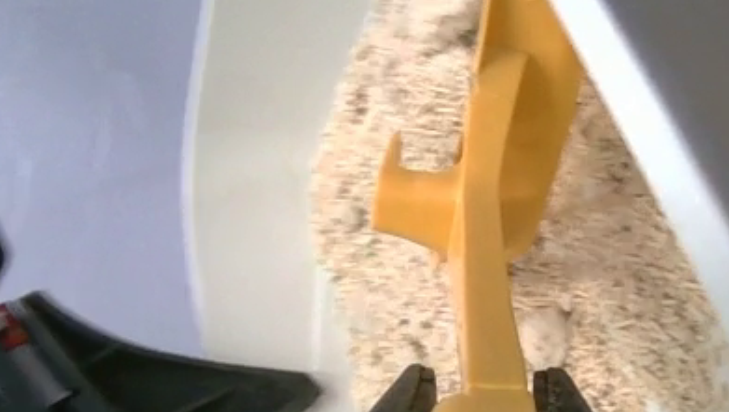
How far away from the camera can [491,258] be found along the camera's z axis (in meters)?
0.158

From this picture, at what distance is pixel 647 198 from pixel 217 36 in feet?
0.676

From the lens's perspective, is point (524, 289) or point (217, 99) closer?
point (524, 289)

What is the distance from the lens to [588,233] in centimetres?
22.6

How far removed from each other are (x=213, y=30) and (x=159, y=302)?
0.418m

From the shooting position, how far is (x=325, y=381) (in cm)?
37.4

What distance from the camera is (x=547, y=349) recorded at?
241 mm

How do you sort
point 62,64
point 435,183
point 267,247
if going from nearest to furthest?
1. point 435,183
2. point 267,247
3. point 62,64

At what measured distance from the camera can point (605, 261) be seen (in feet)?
0.717

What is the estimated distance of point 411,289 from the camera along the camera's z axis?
312mm

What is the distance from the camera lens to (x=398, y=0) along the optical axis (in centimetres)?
32.2

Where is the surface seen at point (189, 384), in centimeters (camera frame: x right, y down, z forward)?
(-7.1, 7.5, 34.9)

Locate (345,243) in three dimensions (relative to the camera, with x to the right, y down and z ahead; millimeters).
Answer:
(-7, 17, 375)

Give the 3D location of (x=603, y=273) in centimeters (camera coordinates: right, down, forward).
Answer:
(6.7, 1.9, 21.9)

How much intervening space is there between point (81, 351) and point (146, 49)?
17.11 inches

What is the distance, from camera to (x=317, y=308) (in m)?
0.391

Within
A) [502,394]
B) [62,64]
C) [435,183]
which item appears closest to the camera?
[502,394]

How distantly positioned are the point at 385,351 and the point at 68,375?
12.0cm

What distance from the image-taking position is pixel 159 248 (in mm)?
726

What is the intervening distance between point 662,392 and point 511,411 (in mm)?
106

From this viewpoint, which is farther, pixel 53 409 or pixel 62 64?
pixel 62 64

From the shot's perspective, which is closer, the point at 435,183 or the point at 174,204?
the point at 435,183
